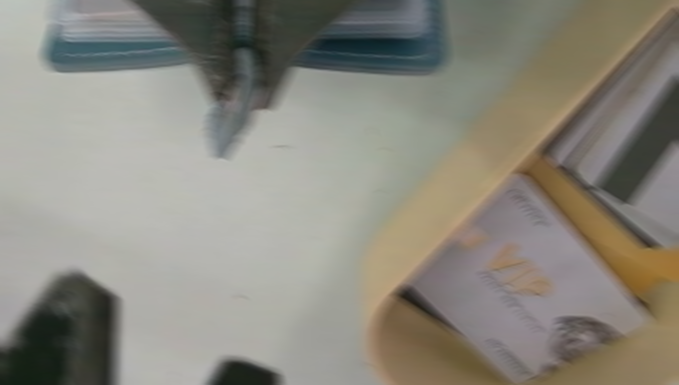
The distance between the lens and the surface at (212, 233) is 245mm.
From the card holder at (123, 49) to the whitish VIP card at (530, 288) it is 166mm.
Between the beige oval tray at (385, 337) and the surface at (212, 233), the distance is 79mm.
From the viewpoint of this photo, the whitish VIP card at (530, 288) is 233mm away.
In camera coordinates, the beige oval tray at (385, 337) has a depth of 231mm.
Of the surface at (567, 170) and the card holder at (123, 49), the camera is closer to the card holder at (123, 49).
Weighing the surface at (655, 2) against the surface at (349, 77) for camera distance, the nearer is the surface at (655, 2).
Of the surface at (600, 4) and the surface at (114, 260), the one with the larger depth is the surface at (114, 260).
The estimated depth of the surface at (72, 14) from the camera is 145mm.
